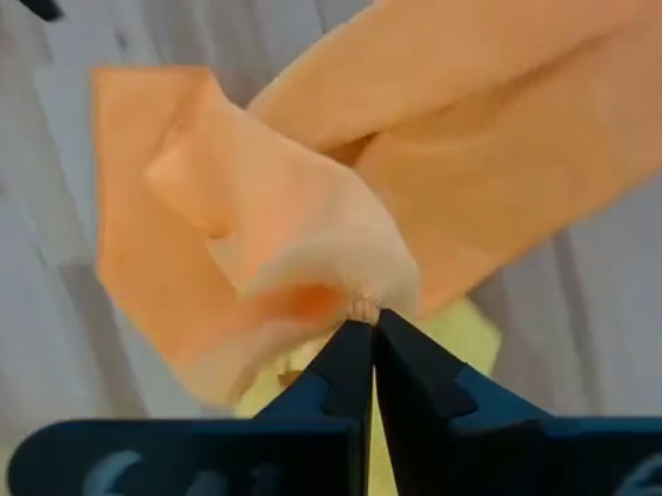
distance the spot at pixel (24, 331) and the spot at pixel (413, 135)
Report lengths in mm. Just about 341 millimeters.
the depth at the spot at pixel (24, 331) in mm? Its depth is about 352 millimeters.
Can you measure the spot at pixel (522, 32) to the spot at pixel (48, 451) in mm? Straight line: 360 millimeters.
